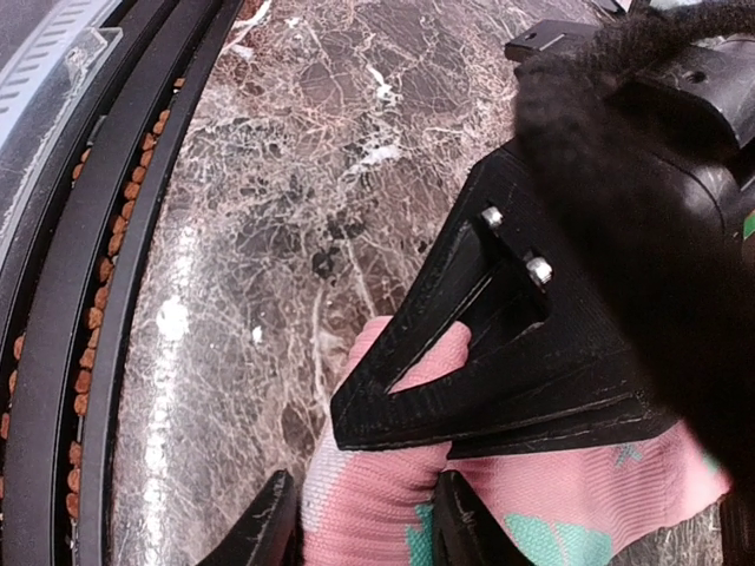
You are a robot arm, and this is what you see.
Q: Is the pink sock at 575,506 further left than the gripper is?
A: no
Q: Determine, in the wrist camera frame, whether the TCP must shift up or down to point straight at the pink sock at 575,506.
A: down
